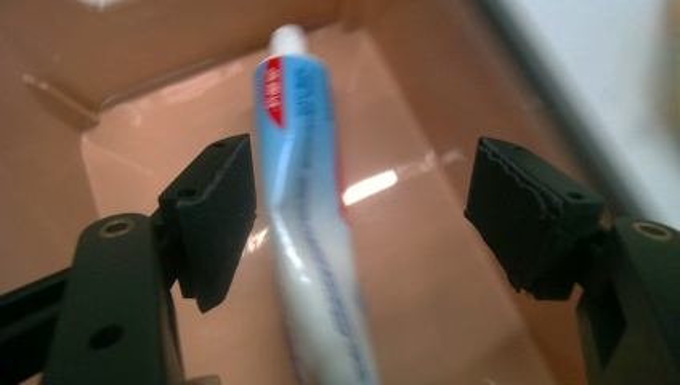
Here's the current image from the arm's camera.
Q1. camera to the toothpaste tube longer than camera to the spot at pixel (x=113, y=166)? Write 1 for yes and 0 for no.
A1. 0

